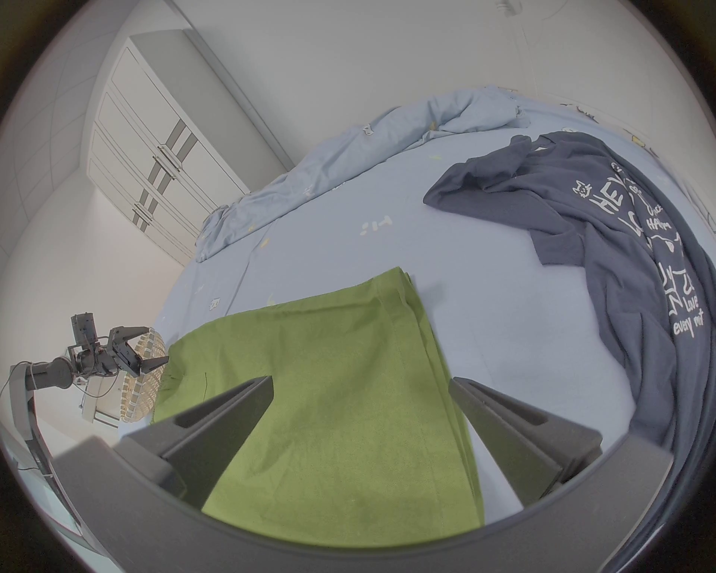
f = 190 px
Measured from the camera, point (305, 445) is 0.128 m away.
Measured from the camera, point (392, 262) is 0.222 m away.
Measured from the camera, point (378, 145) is 0.418 m away.
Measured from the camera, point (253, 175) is 1.053 m away.
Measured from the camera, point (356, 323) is 0.173 m away.
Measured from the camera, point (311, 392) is 0.154 m away.
